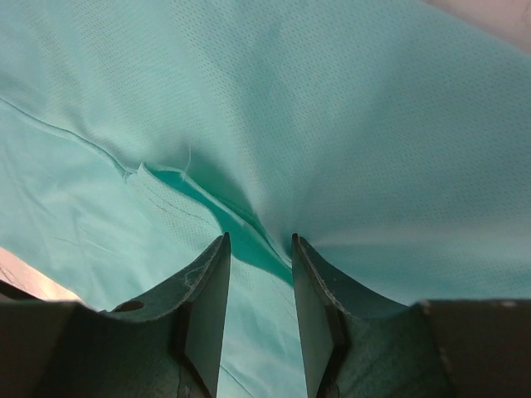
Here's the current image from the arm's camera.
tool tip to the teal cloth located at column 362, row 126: 6.8 centimeters
